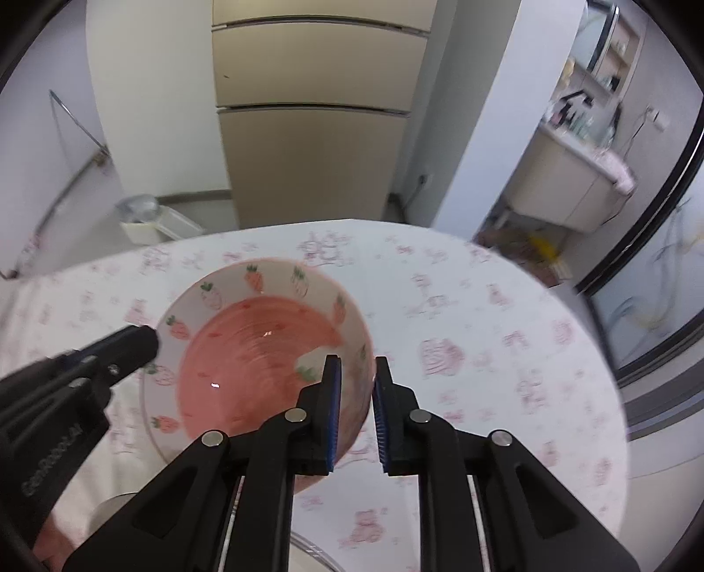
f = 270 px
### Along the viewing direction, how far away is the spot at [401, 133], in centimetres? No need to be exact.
64 centimetres

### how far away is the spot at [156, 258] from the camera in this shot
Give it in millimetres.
245 millimetres

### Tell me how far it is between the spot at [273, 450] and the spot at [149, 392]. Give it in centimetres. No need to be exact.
10 centimetres

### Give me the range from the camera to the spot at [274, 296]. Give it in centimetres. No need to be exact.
15 centimetres

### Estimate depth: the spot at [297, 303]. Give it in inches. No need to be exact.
6 inches

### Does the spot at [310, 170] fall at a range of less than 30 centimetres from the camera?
No

